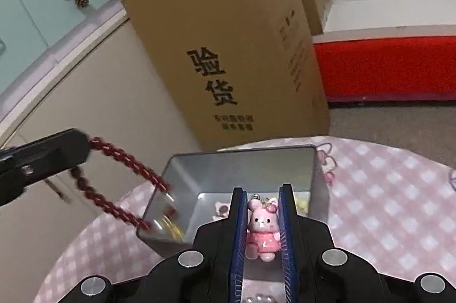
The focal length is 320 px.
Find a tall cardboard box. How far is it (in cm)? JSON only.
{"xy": [236, 56], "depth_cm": 88.4}
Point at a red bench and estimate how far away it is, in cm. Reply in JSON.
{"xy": [408, 64], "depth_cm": 110.1}
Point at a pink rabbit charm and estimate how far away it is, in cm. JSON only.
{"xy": [263, 230], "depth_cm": 11.8}
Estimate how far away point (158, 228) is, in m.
0.251
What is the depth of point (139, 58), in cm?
98.4
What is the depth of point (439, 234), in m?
0.223
